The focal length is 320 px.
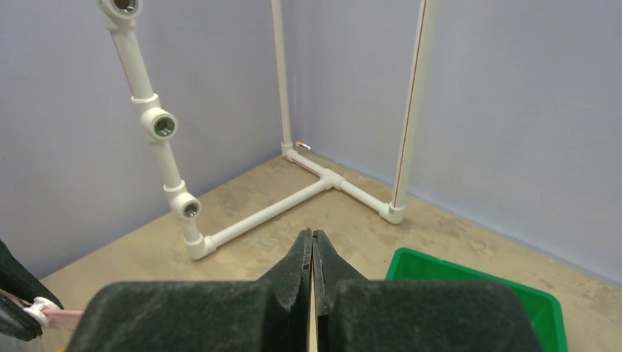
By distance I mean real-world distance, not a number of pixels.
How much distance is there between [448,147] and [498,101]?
13.9 centimetres

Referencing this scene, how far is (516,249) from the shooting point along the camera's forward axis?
634 millimetres

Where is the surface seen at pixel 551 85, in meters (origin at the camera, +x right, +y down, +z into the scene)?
(0.397, -0.160, 0.533)

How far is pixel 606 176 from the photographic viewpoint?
1.755ft

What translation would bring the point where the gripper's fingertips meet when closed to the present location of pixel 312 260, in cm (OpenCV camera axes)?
(0.1, -0.1, -4.9)

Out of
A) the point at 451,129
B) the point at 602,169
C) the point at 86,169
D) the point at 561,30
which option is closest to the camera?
the point at 561,30

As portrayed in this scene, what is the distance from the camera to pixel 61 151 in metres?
0.558

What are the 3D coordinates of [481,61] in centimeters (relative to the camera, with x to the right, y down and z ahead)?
(30.6, -22.0, 58.7)

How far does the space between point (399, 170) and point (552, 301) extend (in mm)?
314

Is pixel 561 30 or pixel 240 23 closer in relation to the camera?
pixel 561 30

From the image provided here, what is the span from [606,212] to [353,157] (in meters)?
0.547

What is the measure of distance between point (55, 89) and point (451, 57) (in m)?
0.708

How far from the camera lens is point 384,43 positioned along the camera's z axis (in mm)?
697

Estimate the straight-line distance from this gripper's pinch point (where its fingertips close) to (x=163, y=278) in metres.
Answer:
0.533

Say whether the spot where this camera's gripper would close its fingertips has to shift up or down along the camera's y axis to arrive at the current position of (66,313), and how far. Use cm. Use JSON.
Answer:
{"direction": "down", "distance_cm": 4.8}

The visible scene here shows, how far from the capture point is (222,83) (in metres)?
0.741

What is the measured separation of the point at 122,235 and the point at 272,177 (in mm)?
369

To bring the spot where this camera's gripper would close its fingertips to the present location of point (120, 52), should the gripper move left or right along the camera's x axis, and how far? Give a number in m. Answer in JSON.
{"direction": "left", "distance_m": 0.237}

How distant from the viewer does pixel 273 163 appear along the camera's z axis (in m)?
0.903

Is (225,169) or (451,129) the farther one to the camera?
(225,169)

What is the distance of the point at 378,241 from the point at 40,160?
630 mm

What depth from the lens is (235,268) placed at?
59.5 centimetres

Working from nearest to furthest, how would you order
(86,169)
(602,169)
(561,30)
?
1. (561,30)
2. (602,169)
3. (86,169)

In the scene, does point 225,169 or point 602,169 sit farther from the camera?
point 225,169

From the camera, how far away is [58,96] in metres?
0.526

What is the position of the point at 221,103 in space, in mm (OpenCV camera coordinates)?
(-226, -184, 758)

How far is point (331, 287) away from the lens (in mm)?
76
